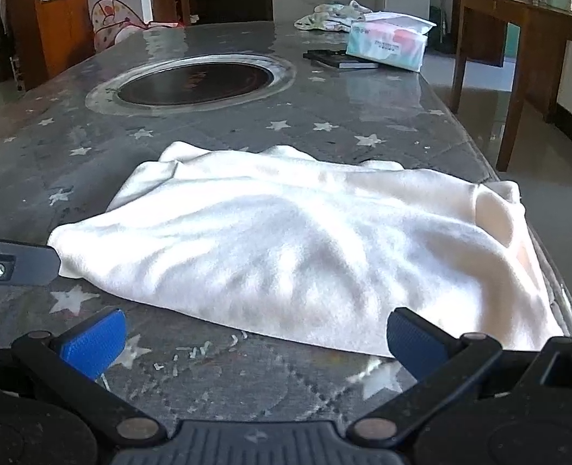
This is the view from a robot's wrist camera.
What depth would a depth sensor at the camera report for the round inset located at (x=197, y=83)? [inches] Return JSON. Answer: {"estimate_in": 21.6}
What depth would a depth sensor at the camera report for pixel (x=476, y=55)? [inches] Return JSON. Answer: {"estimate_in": 133.7}
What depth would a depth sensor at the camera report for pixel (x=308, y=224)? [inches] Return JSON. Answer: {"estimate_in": 8.9}
